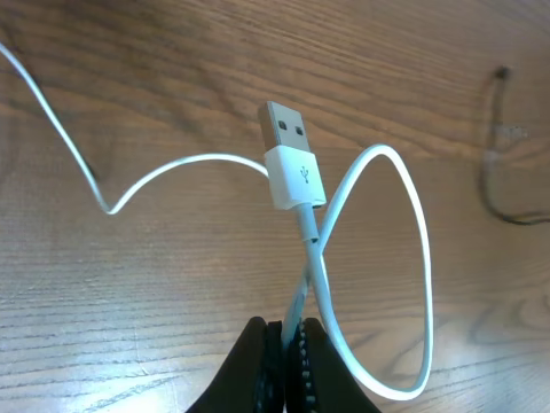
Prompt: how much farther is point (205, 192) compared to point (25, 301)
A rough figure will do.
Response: Around 52 mm

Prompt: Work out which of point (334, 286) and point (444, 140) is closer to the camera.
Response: Point (334, 286)

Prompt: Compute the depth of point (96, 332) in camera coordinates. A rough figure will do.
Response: Around 250 mm

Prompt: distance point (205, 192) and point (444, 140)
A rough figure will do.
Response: Around 280 mm

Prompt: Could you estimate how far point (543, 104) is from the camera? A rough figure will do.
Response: Around 507 mm

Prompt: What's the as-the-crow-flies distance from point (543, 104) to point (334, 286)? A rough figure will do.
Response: Around 423 mm

